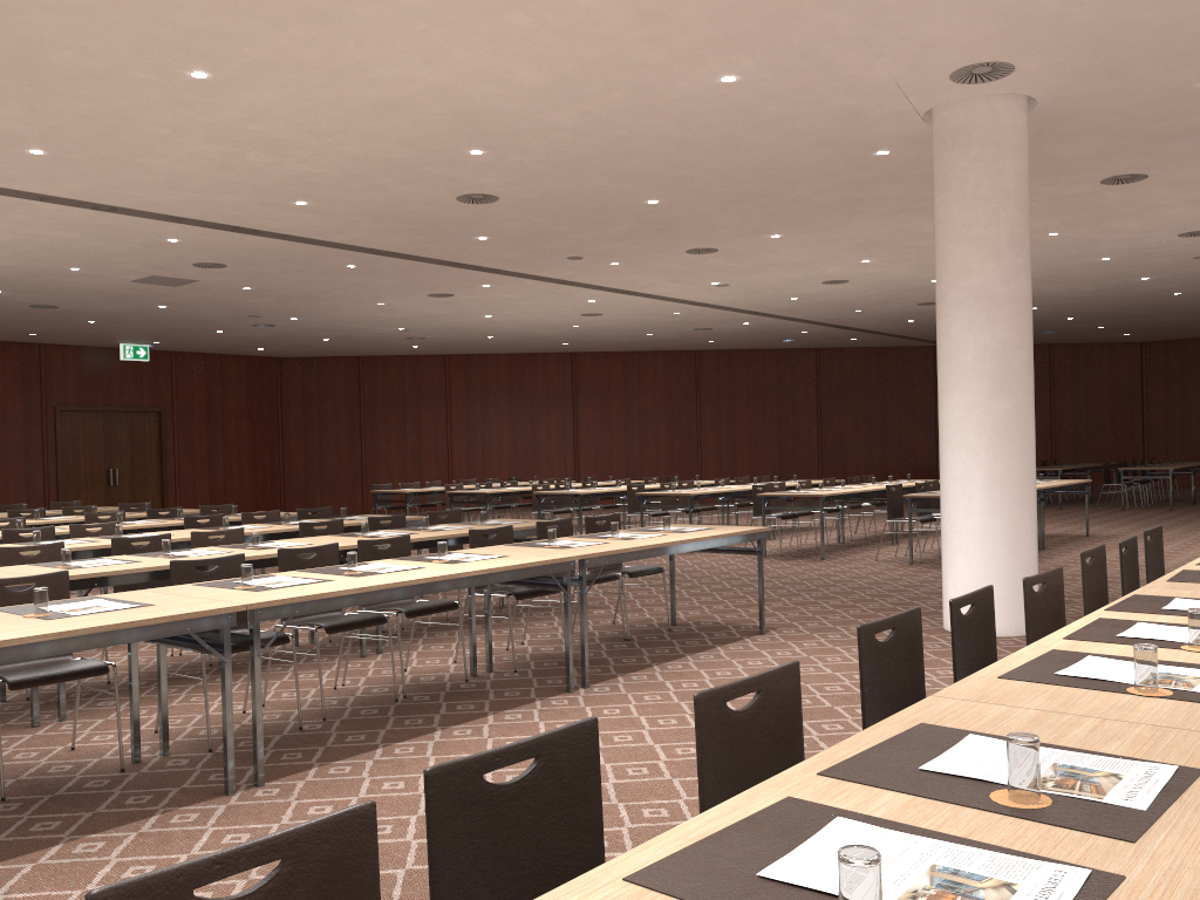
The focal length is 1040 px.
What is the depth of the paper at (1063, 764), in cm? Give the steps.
Endpoints: (939, 755), (1162, 789)
Actual size ~ 43.3 cm
Size in the image = sqrt((1162 - 939)**2 + (789 - 755)**2) = 226 px
Distance = focal length * actual size / size in the image = 1040 * 43.3 / 226 = 199.3 cm
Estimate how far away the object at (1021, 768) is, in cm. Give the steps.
Endpoints: (1022, 732), (1023, 805)
Actual size ~ 13.0 cm
Size in the image = sqrt((1023 - 1022)**2 + (805 - 732)**2) = 73 px
Distance = focal length * actual size / size in the image = 1040 * 13.0 / 73 = 185.2 cm
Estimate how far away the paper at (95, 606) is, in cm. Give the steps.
Endpoints: (50, 611), (132, 602)
Actual size ~ 36.5 cm
Size in the image = sqrt((132 - 50)**2 + (611 - 602)**2) = 82 px
Distance = focal length * actual size / size in the image = 1040 * 36.5 / 82 = 462.9 cm
